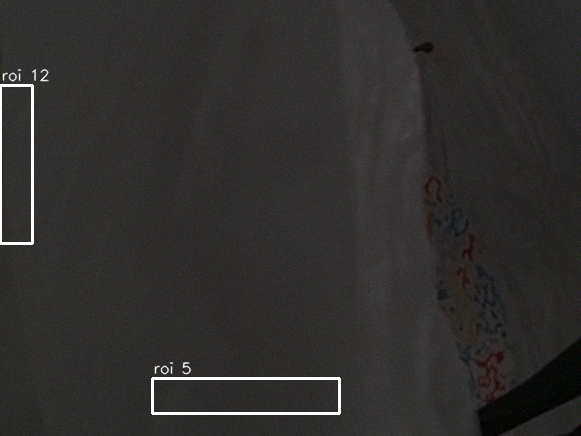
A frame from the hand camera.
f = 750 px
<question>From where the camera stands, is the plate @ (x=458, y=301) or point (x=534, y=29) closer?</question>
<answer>plate @ (x=458, y=301)</answer>
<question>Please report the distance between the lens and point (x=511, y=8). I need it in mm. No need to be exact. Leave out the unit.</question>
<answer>778</answer>
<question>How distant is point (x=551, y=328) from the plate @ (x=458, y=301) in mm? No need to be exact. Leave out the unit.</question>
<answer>124</answer>
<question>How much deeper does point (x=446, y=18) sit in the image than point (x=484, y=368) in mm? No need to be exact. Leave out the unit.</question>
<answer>165</answer>
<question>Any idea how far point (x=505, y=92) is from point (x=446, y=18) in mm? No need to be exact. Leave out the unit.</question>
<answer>88</answer>
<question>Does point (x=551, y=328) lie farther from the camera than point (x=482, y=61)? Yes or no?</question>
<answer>No.</answer>
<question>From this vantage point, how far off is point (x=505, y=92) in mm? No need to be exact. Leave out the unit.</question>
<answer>659</answer>
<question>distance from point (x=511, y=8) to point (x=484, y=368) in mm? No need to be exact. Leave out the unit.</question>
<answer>459</answer>
